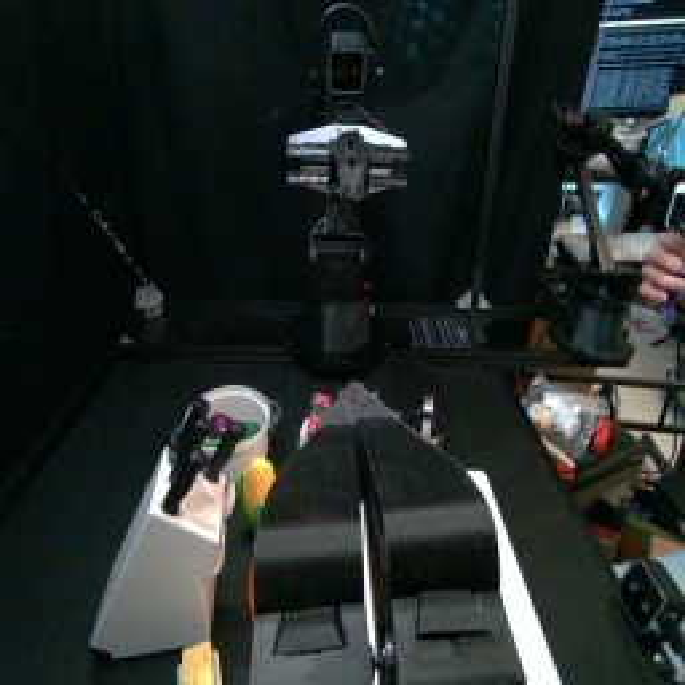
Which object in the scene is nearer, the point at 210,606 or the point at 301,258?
the point at 210,606

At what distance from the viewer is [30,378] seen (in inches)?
22.22

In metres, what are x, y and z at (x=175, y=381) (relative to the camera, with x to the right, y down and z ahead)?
(-0.284, 0.044, 0.703)

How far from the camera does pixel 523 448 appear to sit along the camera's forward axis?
0.596m

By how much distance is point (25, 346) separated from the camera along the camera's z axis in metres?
0.557

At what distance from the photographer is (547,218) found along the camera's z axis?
86.1cm

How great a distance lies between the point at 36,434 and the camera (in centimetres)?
57.1

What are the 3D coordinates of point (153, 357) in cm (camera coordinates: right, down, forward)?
(-34.3, 1.5, 75.3)

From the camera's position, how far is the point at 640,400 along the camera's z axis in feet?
4.791

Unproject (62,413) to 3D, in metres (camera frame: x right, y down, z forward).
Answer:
(-0.411, 0.074, 0.608)

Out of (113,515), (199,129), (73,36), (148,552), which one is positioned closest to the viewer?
(148,552)

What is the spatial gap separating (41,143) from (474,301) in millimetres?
789

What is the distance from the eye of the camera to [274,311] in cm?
89.1

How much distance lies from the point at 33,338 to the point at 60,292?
0.076m

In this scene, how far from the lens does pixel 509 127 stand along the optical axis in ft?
2.685

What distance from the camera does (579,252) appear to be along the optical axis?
40.06 inches

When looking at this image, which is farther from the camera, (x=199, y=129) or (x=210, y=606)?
(x=199, y=129)

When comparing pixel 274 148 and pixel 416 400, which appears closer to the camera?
pixel 416 400

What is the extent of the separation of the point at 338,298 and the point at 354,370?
97mm

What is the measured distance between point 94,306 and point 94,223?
0.107 m

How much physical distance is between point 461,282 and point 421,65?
1.106 ft

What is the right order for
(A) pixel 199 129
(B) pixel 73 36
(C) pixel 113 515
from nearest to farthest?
1. (C) pixel 113 515
2. (B) pixel 73 36
3. (A) pixel 199 129

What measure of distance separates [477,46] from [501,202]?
0.226 meters
